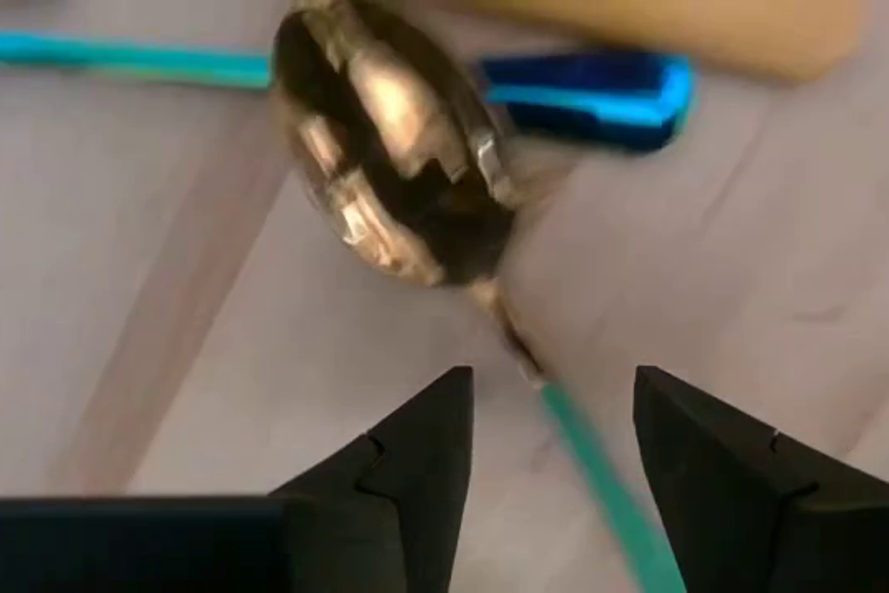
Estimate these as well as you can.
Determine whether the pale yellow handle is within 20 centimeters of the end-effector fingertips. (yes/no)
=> yes
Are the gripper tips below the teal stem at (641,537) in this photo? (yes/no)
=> No.
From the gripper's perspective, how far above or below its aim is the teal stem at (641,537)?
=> About 4.2 centimeters down.
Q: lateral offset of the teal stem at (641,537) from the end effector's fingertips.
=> 2.2 centimeters right.
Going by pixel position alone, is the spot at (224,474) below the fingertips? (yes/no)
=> Yes.
